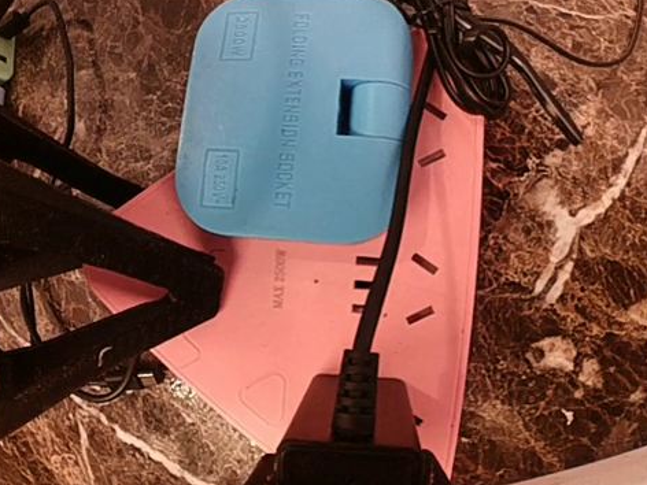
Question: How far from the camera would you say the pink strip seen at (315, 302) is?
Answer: I'd estimate 4.7 inches.

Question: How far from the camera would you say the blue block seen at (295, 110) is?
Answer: I'd estimate 4.3 inches.

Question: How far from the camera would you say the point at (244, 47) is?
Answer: I'd estimate 4.3 inches.

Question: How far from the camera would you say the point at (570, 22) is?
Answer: I'd estimate 5.5 inches.

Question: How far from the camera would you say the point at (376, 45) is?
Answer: I'd estimate 4.2 inches.

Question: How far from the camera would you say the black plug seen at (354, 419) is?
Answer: I'd estimate 3.4 inches.

